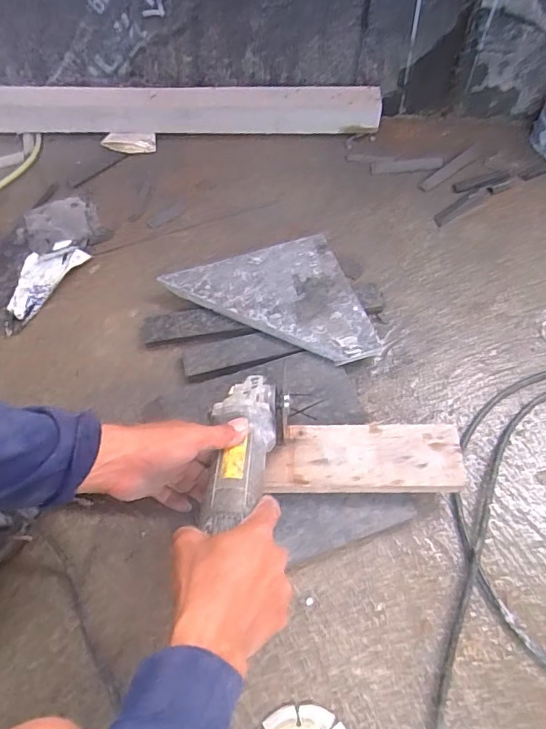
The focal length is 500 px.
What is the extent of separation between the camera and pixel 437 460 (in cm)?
59.1

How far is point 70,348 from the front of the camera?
76.0 cm

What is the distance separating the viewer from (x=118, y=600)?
569 millimetres

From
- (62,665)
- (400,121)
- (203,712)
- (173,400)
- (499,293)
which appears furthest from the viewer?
(400,121)

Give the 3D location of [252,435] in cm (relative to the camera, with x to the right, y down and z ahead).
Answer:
(-2.2, 7.4, 52.9)

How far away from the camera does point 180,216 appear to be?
0.877m

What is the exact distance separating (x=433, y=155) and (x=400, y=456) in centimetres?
63.4

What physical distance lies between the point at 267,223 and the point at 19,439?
1.990 feet

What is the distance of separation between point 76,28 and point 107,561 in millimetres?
970

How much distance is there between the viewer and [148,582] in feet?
1.892

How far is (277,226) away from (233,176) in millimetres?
161

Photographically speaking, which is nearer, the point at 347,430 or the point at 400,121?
the point at 347,430

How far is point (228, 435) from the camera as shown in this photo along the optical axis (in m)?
0.509

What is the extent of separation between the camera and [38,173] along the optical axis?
977mm

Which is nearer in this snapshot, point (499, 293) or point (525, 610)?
point (525, 610)

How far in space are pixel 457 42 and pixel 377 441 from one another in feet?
2.500

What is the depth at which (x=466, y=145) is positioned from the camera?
0.973m

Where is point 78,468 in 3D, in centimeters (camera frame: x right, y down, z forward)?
(-16.0, 8.5, 41.3)

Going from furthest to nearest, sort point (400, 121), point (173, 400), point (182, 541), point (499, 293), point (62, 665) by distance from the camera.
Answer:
point (400, 121) → point (499, 293) → point (173, 400) → point (62, 665) → point (182, 541)

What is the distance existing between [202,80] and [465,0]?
498 mm

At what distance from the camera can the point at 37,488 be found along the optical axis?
389mm

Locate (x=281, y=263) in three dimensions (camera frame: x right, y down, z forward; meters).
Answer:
(0.013, -0.157, 0.779)
